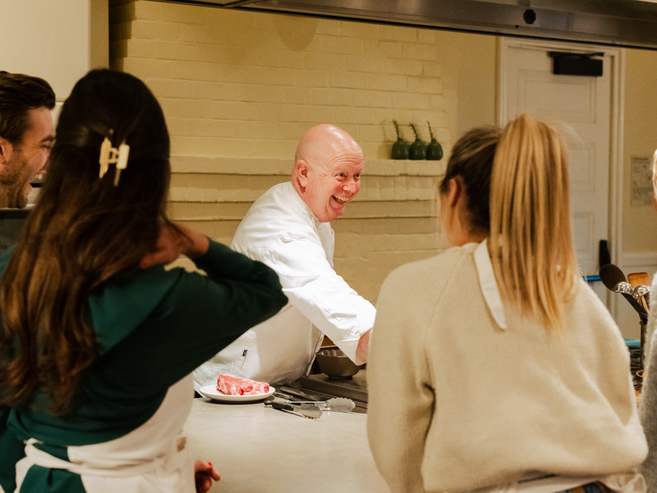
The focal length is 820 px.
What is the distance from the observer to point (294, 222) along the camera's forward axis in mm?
2724

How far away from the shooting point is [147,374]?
1136 mm

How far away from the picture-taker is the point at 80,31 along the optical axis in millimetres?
3321

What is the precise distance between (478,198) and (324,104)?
317 cm

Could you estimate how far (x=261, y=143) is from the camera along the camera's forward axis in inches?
166

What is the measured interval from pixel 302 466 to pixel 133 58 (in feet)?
8.55

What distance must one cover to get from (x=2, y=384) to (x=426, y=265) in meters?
0.63

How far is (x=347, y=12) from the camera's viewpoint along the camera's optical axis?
2089 mm

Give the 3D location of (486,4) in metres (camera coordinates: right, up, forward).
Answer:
(0.42, 0.64, 2.18)

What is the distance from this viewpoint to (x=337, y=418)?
6.75 feet

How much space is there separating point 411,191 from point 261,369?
2300mm

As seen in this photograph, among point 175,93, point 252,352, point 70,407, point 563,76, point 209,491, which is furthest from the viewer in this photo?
point 563,76

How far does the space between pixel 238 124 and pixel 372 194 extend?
2.73 ft

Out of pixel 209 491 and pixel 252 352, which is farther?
pixel 252 352

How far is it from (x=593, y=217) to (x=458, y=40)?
1.50 m

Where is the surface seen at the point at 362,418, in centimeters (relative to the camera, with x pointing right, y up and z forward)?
(8, -43, 206)

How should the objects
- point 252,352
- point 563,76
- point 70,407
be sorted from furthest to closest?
point 563,76 > point 252,352 > point 70,407

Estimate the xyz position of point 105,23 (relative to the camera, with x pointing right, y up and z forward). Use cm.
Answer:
(-98, 98, 357)

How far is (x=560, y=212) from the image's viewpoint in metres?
1.23

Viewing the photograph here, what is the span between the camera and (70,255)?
1083 mm

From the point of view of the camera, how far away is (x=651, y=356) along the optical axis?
5.21ft

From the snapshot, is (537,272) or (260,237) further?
(260,237)
